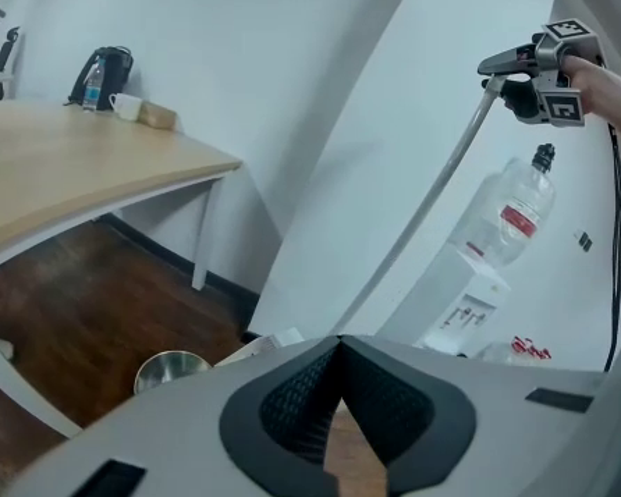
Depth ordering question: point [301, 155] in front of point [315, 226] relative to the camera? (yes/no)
No

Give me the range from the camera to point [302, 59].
25.9in

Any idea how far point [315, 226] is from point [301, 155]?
13.6in

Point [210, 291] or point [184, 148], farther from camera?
Point [210, 291]

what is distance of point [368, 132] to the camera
21.9in

